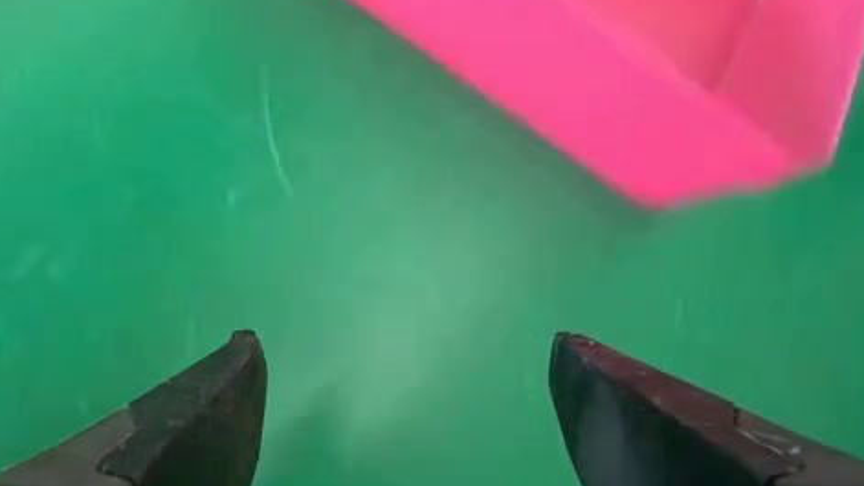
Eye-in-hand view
- the pink tray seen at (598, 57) target offset from fingertips: right 7.2 cm, then up 5.0 cm, then forward 11.6 cm
